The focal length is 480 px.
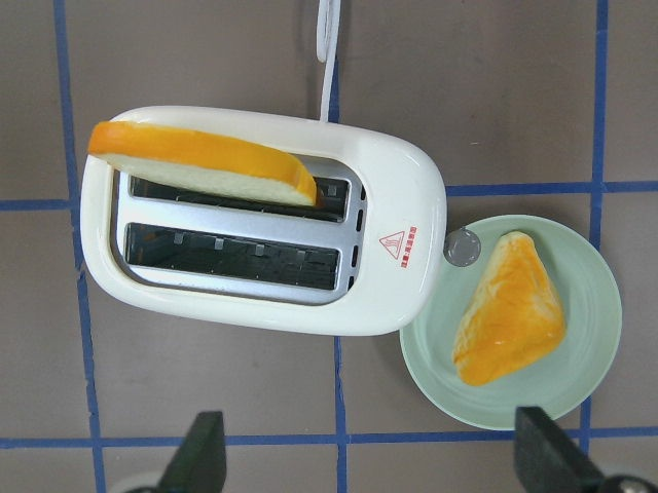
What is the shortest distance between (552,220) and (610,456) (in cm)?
24.5

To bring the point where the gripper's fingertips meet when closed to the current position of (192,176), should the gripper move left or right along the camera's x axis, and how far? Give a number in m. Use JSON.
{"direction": "left", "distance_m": 0.079}

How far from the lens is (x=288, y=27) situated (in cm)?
42.2

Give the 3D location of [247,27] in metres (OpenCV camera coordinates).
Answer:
(-0.078, -0.193, 0.422)

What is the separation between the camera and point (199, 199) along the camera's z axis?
29.6 cm

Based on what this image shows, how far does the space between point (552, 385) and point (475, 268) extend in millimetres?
134

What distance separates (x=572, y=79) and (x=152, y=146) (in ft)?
1.251

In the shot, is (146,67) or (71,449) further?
(71,449)

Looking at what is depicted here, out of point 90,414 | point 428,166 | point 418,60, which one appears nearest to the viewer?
point 428,166

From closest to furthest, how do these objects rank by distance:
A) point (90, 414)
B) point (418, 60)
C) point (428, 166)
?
point (428, 166) → point (418, 60) → point (90, 414)

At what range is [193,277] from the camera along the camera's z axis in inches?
11.55

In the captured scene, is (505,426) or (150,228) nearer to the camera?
(150,228)

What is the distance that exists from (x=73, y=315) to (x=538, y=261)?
0.435 meters

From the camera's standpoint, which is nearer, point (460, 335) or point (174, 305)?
point (174, 305)

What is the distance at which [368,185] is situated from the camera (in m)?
0.278

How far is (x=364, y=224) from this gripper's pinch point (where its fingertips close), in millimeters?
143

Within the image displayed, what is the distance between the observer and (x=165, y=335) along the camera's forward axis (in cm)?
46.0

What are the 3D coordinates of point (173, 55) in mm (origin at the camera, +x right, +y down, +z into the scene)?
(-145, -169, 426)

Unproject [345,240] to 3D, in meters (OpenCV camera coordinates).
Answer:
(0.006, -0.002, 0.287)

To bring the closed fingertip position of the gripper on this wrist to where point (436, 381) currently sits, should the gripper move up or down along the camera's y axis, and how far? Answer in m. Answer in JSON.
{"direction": "down", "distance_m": 0.071}

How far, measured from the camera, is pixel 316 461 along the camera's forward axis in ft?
1.552

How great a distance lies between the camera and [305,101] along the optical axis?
429 millimetres

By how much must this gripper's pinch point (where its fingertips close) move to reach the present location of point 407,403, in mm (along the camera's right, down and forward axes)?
(60, 96, 304)

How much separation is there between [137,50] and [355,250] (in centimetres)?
29.4

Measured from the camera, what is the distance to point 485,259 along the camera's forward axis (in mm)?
441

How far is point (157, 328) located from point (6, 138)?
0.224m

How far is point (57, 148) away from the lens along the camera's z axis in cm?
43.8
